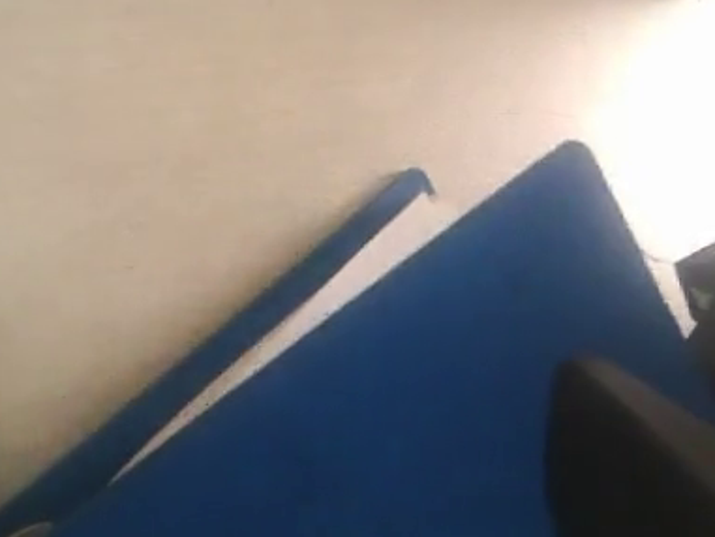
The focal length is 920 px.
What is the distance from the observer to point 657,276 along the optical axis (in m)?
0.31

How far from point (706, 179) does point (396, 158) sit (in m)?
0.15

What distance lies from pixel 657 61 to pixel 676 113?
0.064ft

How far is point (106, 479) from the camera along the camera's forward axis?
172 millimetres

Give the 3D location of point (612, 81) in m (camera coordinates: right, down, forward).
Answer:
(0.084, -0.062, 0.310)

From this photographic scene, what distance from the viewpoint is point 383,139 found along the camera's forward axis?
0.779 feet

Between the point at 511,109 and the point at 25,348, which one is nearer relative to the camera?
the point at 25,348

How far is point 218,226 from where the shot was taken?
201 millimetres

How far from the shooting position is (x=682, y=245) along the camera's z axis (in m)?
0.32

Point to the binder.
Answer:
(411, 519)

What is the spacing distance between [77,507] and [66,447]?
1.3 cm

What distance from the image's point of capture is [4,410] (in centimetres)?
16.5

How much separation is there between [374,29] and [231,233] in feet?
0.25

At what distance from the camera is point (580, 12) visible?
0.998 ft

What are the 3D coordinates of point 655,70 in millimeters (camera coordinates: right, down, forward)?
(104, -69, 328)

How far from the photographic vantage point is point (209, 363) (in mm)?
193

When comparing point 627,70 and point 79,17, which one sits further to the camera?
point 627,70
